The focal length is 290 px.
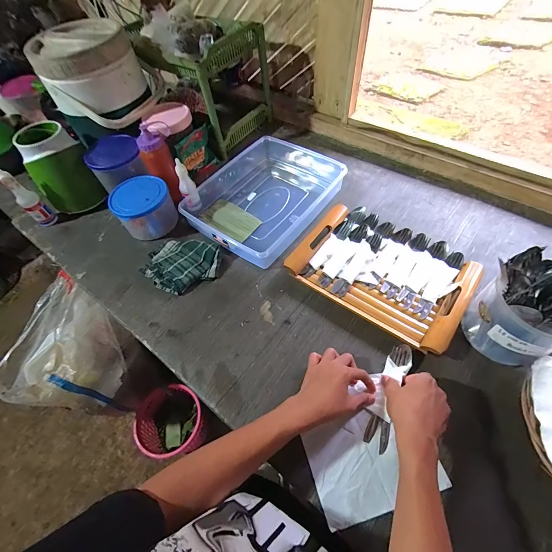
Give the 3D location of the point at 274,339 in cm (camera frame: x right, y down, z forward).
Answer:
(-0.3, 12.6, 57.5)

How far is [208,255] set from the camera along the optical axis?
673 millimetres

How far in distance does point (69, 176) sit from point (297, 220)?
0.60 metres

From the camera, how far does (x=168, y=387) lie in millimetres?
1255

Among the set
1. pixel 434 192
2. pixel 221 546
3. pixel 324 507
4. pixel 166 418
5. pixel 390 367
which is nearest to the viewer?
pixel 221 546

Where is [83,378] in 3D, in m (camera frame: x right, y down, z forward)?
(-0.657, 0.348, 0.990)

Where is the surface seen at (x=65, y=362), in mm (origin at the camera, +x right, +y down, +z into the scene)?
(-684, 283, 945)

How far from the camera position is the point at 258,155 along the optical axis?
868 mm

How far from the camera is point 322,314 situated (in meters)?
0.59

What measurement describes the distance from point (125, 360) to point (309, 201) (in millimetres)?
905

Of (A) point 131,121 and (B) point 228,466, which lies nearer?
(B) point 228,466

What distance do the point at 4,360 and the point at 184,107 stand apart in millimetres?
887

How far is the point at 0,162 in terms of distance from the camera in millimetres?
1213

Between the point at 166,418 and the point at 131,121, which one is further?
the point at 166,418

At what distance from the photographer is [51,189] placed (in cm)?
75.3

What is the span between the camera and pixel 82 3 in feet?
4.58

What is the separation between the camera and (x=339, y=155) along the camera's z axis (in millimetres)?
887

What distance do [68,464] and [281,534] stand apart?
147.4cm

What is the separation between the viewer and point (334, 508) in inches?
16.57

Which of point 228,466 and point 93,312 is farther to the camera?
point 93,312

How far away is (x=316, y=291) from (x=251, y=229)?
24.5cm

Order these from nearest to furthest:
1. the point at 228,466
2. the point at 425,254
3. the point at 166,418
the point at 228,466 → the point at 425,254 → the point at 166,418

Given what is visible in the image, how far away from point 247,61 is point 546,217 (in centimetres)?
101.8
